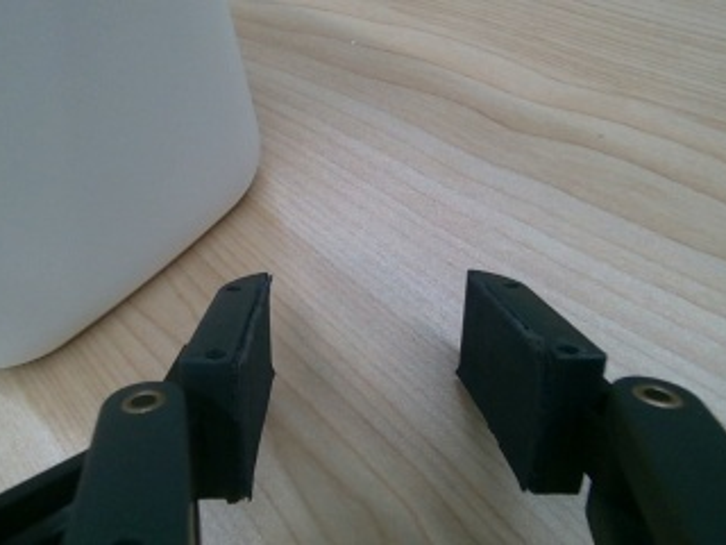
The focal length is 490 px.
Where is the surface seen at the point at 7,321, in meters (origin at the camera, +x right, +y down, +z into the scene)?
(-0.079, 0.011, 0.103)

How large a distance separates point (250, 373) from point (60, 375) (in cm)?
7.4

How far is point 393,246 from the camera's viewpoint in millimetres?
131

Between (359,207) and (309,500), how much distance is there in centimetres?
7.7

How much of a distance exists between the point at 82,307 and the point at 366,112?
0.103 metres

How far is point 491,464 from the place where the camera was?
101mm

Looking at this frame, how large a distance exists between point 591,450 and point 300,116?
130mm

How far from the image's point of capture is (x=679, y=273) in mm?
121

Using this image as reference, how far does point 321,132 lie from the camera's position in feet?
0.516

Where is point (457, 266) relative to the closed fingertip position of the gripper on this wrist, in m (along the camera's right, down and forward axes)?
(0.024, -0.008, 0.014)

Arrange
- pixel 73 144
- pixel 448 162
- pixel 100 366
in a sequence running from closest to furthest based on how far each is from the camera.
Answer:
pixel 73 144
pixel 100 366
pixel 448 162

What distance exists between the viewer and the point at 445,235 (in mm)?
132

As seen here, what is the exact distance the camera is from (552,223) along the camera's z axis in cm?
13.2

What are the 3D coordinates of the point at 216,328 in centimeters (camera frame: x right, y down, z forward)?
(-2.3, 0.9, 7.5)

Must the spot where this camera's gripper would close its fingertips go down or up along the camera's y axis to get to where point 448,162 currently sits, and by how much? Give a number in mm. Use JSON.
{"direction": "up", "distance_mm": 38}

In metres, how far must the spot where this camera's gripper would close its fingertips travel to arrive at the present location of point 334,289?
0.014

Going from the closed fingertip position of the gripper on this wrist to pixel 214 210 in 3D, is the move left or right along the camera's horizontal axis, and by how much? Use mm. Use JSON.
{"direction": "left", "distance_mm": 41}

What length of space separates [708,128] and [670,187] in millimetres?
26

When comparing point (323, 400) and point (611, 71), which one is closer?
point (323, 400)

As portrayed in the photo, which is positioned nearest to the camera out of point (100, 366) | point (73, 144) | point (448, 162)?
point (73, 144)

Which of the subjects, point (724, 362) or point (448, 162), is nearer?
point (724, 362)

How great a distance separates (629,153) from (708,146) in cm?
2.0

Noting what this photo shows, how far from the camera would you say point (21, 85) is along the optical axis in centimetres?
8.1

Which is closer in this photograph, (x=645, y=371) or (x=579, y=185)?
(x=645, y=371)

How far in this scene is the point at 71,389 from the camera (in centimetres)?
11.5

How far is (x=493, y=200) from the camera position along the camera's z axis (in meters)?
0.137

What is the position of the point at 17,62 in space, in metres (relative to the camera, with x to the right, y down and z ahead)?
(-0.059, -0.036, 0.079)
